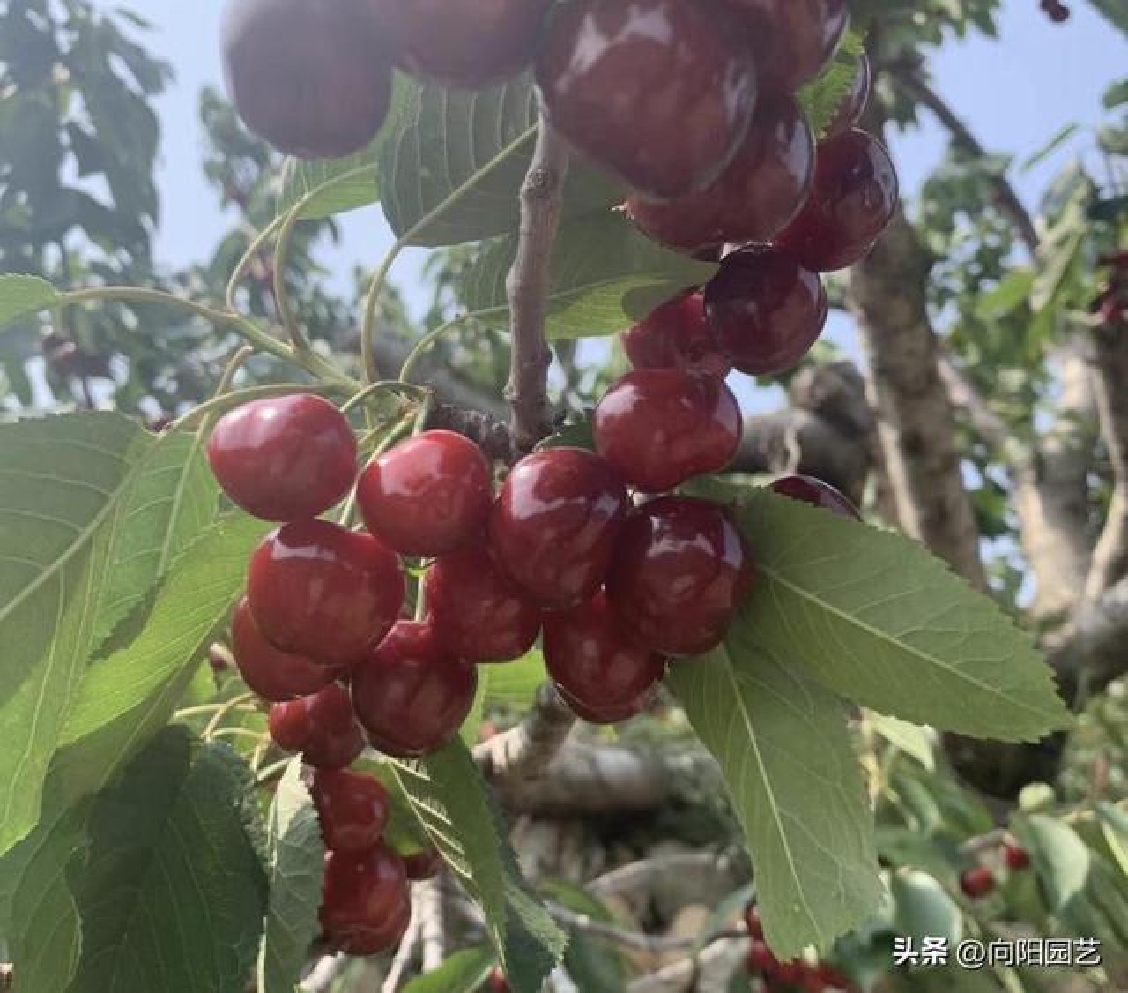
the green leaf at pixel x=788, y=789 range from camera: 28.3 cm
lens-to-cherry at pixel x=742, y=187 distance: 23.6 cm
the point at x=302, y=581 depth (from camera): 27.2 cm
the point at x=751, y=766 depth (from camera): 28.6 cm
point-to-point distance the green leaf at pixel x=788, y=789–the cherry at pixel x=742, y=187: 10.2 cm
dist the point at x=783, y=612 to the point at x=302, y=581: 7.6 cm
